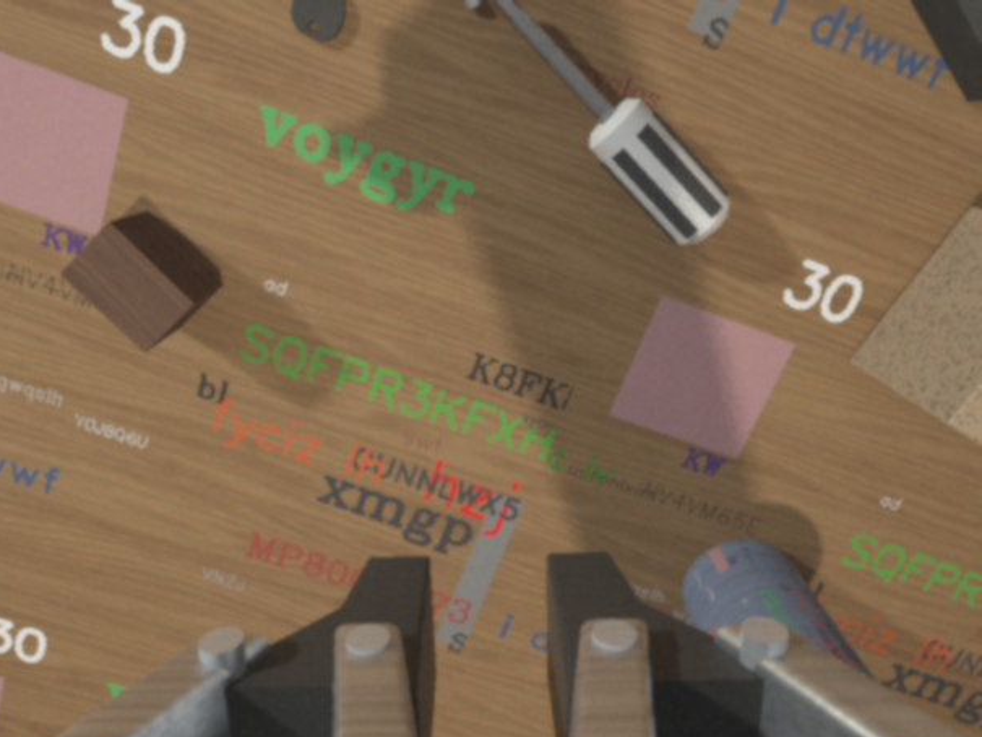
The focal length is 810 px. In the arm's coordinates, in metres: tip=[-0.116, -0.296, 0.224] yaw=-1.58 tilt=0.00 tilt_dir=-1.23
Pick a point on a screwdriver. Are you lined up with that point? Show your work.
Screwdriver: pixel (635, 146)
Spot straight below the gripper: (480, 279)
Offset right in the picture ≈ 0.058 m
Offset up in the picture ≈ 0.052 m
Picture right, in the arm's axes = (cos(yaw), sin(yaw)) = (cos(-1.58), sin(-1.58)) = (-0.009, -1.000)
Picture up, in the arm's axes = (-sin(yaw), cos(yaw)) = (1.000, -0.009)
Move = offset right * picture right + offset up * picture up = 0.058 * (-0.009, -1.000) + 0.052 * (1.000, -0.009) = (0.051, -0.058) m
Target = tip + move = (-0.116, -0.296) + (0.051, -0.058) = (-0.065, -0.354) m
Distance to move = sqrt(0.051^2 + (-0.058)^2) = 0.077 m
Lined up (within 0.02 m)? 0.077 >= 0.02, so no
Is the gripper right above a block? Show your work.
Block: pixel (142, 278)
Spot straight below the gripper: (480, 279)
Offset right in the picture ≈ -0.124 m
Offset up in the picture ≈ 0.012 m
Picture right, in the arm's axes = (cos(yaw), sin(yaw)) = (cos(-1.58), sin(-1.58)) = (-0.009, -1.000)
Picture up, in the arm's axes = (-sin(yaw), cos(yaw)) = (1.000, -0.009)
Move = offset right * picture right + offset up * picture up = -0.124 * (-0.009, -1.000) + 0.012 * (1.000, -0.009) = (0.013, 0.124) m
Target = tip + move = (-0.116, -0.296) + (0.013, 0.124) = (-0.103, -0.172) m
Distance to move = sqrt(0.013^2 + 0.124^2) = 0.125 m
Lined up (within 0.02 m)? 0.125 >= 0.02, so no
